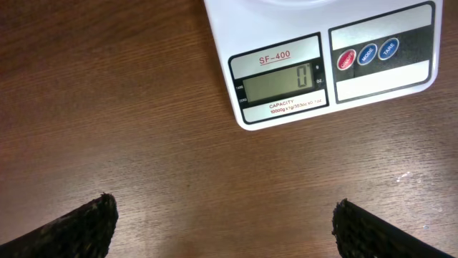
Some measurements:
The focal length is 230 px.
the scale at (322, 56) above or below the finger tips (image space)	Above.
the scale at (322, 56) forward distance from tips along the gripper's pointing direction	0.105 meters.
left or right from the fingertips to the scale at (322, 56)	Right.
